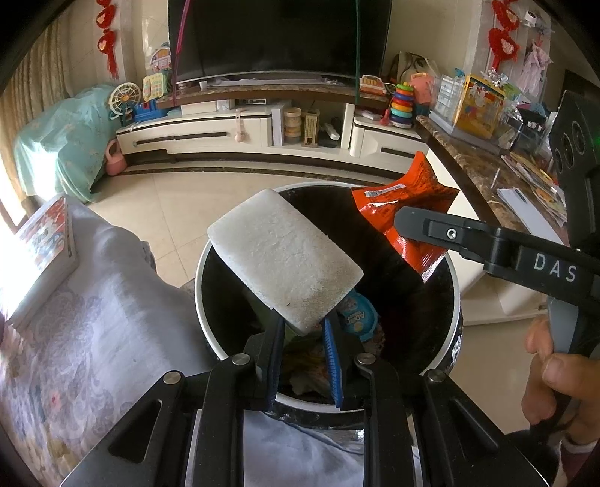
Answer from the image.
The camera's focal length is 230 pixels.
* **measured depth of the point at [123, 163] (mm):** 1132
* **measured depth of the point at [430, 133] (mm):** 603
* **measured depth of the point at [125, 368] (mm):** 130
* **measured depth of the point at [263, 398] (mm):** 65
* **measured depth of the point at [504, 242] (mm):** 69
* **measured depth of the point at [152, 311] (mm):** 163
